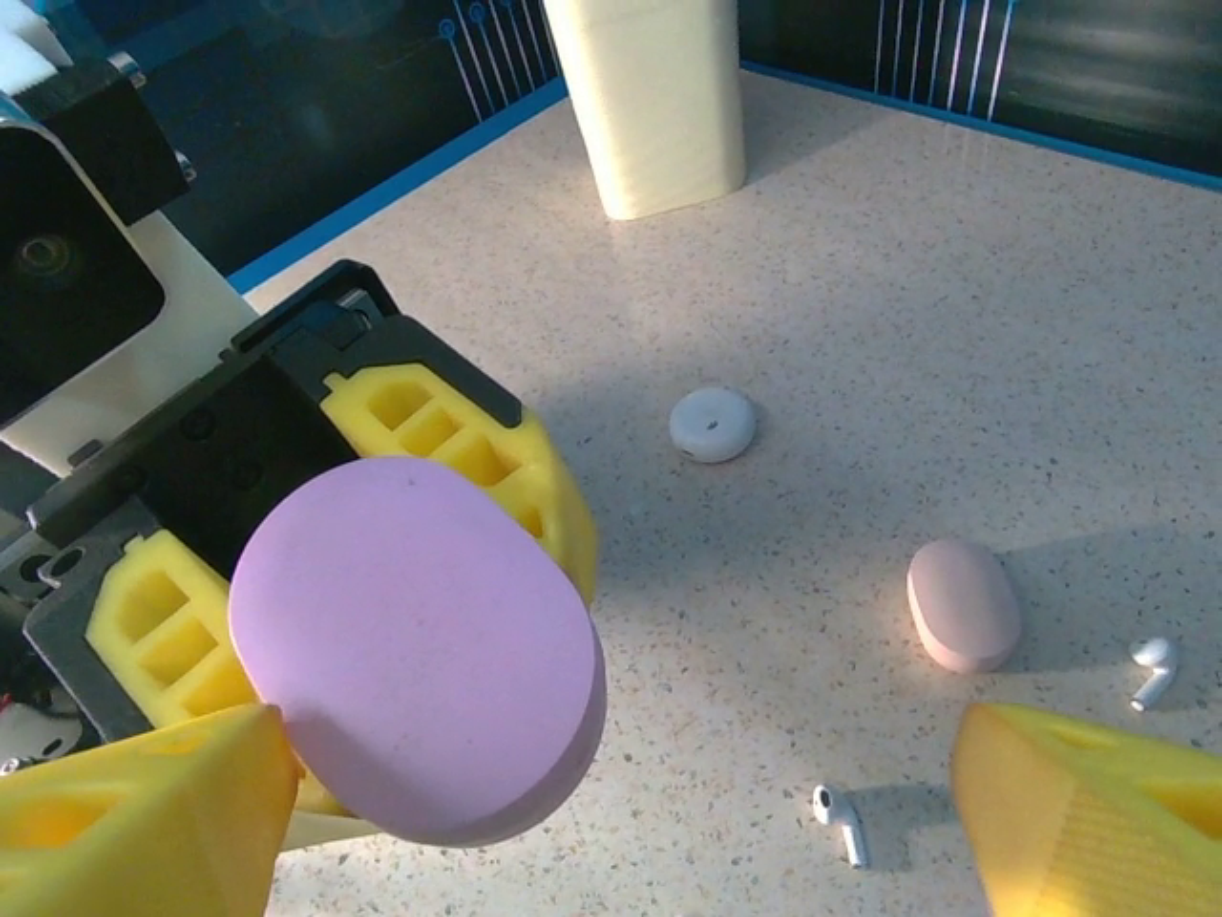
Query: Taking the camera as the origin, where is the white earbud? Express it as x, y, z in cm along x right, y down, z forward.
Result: [9.2, 14.1, 29.5]
